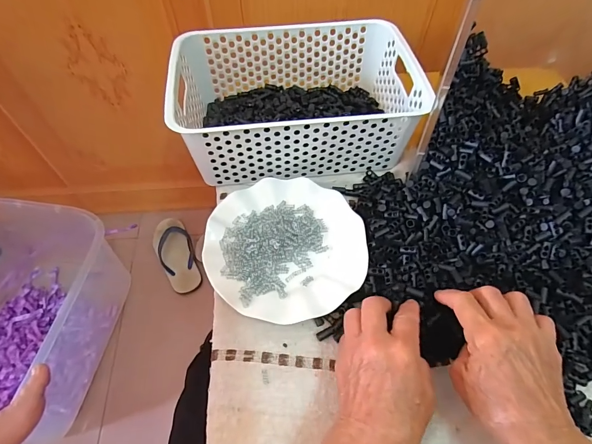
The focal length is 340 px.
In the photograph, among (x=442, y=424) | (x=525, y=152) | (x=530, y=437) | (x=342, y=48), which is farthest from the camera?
(x=342, y=48)

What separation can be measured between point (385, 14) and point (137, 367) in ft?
2.991

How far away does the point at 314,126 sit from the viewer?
39.1cm

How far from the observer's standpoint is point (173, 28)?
59.0cm

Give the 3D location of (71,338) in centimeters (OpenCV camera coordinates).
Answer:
(-50.9, 26.4, 78.2)

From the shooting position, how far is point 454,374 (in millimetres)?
291

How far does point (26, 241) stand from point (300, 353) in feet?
2.874

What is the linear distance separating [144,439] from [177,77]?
774mm

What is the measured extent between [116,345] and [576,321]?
87.3 cm

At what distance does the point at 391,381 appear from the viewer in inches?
10.54

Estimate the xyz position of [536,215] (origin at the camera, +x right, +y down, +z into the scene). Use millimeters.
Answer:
(270, -7, 386)

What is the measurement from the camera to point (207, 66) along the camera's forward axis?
50.7cm

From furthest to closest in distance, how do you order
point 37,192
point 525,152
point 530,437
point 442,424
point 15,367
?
point 37,192 → point 15,367 → point 525,152 → point 442,424 → point 530,437

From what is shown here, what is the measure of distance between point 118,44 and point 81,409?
2.435ft

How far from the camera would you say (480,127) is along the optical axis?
397 mm

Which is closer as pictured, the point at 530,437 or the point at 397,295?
the point at 530,437

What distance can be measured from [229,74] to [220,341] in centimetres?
38.4

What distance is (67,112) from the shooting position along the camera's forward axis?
0.715 metres

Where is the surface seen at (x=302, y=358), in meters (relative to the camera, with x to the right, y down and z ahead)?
(0.007, 0.140, 0.352)

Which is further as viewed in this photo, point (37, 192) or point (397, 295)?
point (37, 192)

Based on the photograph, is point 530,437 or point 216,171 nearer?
point 530,437

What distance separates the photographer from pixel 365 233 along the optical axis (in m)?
0.404

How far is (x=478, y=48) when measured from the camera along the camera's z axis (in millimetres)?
433
